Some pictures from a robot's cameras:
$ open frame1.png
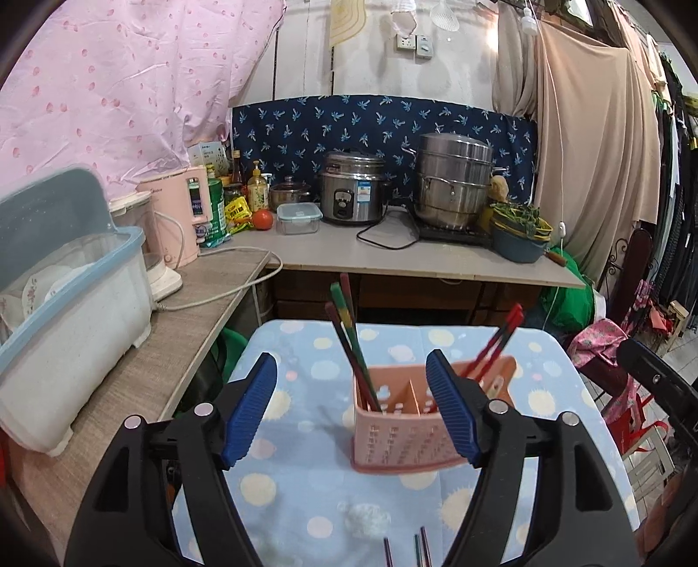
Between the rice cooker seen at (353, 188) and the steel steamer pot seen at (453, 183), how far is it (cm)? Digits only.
33.9
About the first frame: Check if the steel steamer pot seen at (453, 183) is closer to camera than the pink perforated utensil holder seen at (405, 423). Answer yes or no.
no
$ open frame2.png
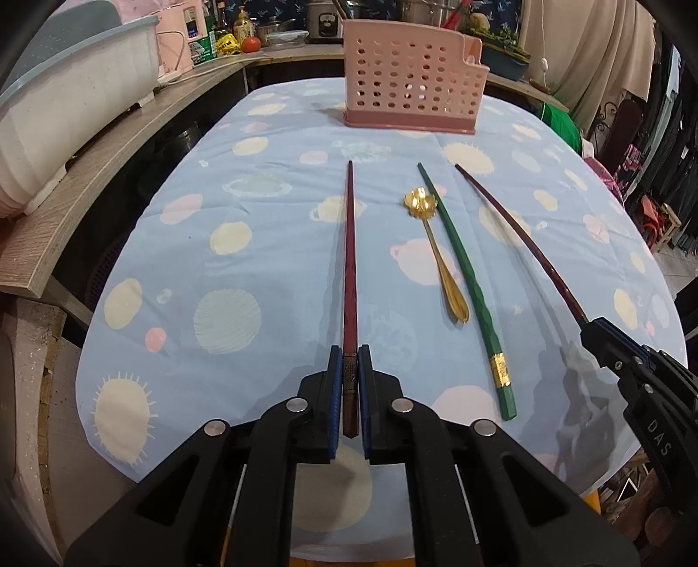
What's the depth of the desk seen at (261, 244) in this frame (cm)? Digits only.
19.0
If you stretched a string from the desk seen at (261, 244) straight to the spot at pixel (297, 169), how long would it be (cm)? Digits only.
9.9
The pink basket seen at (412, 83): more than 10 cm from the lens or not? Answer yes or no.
yes
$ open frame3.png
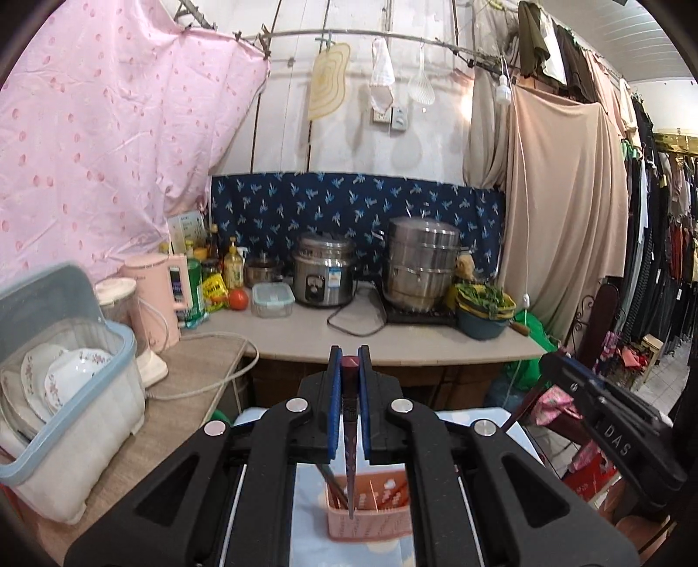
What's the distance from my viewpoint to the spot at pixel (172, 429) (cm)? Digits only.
37.0
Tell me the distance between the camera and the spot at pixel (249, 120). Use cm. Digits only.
110.5
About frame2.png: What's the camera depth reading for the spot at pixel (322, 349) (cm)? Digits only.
14.8
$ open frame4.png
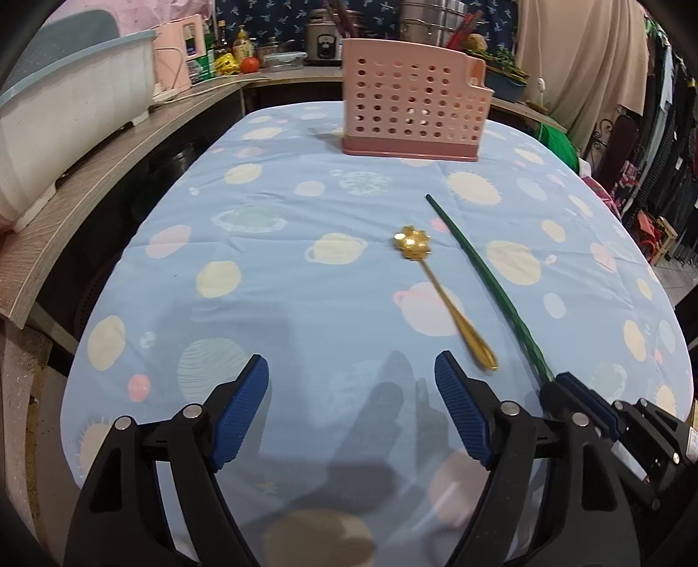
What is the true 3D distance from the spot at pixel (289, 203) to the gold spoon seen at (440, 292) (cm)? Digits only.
15.1
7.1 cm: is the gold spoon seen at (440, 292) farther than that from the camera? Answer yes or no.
yes
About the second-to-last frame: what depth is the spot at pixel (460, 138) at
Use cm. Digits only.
120.1
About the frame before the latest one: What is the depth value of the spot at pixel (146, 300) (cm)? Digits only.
52.9
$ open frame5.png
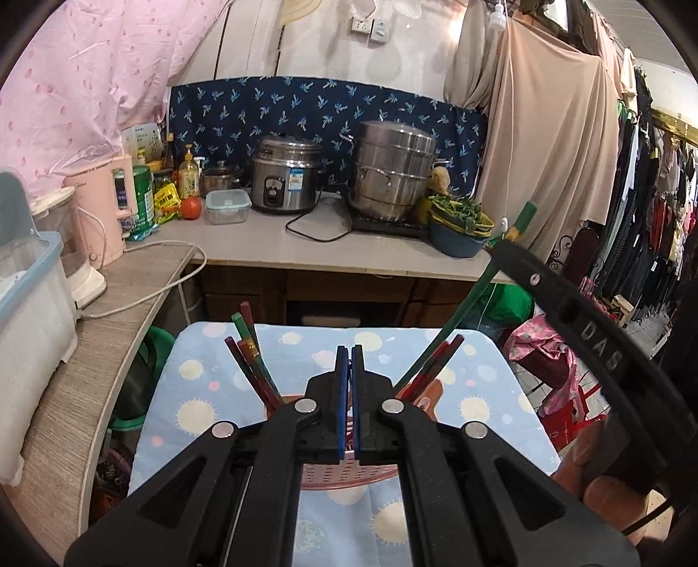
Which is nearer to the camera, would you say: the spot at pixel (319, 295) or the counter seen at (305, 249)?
counter seen at (305, 249)
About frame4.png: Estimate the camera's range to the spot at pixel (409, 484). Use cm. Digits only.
10.0
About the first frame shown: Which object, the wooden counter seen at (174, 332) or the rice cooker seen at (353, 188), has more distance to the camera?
rice cooker
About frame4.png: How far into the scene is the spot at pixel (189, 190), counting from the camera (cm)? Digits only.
25.4
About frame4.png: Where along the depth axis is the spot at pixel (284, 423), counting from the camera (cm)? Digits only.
12.0
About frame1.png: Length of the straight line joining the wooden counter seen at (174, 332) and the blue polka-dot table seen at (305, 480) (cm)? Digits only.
32.8
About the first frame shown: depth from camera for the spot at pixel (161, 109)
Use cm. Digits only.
54.6
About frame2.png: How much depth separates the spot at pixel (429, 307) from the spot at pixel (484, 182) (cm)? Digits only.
7.7
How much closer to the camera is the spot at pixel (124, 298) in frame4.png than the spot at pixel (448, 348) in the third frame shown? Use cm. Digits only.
66.7
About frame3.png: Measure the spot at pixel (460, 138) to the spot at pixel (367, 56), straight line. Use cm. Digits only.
67.2
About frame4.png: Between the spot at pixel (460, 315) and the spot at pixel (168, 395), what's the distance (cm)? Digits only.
18.8
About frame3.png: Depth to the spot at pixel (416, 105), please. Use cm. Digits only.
113.2
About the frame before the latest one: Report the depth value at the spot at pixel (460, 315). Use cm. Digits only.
16.2
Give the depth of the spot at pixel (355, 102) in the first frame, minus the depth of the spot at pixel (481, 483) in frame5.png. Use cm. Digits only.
91.9
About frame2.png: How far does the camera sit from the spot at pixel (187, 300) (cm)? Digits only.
16.3
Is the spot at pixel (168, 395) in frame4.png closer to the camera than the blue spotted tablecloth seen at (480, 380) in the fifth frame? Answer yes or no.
yes
